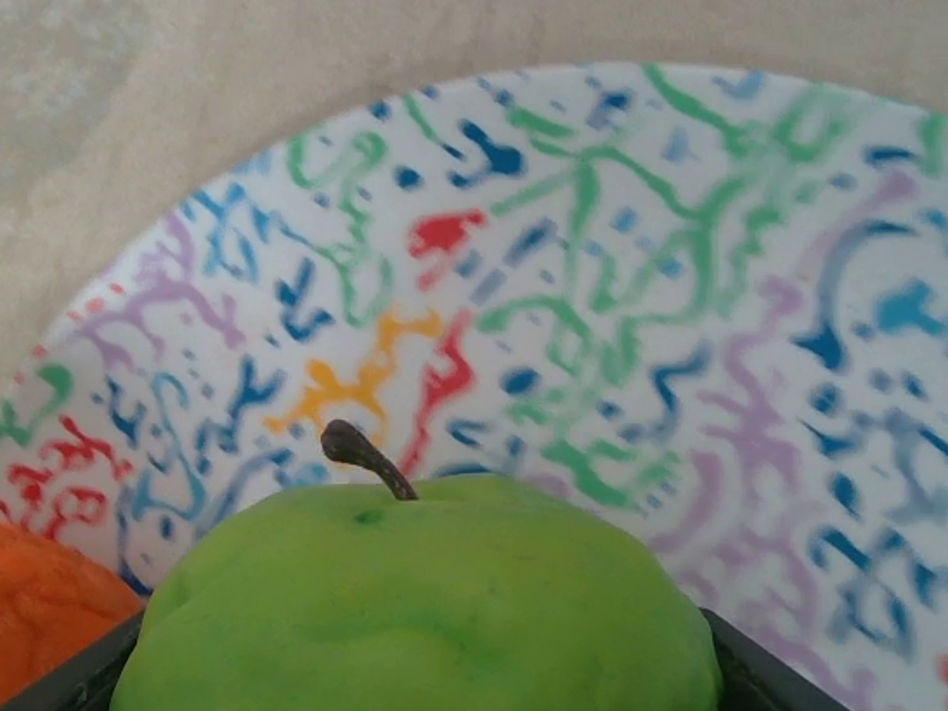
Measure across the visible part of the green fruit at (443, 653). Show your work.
Real span ≈ 6.5 cm
Opposite edges: (134, 653), (713, 653)
Apparent span = 713 - 134 = 579 px
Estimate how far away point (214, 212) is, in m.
0.128
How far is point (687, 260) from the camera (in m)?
0.108
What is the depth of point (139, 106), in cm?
14.9
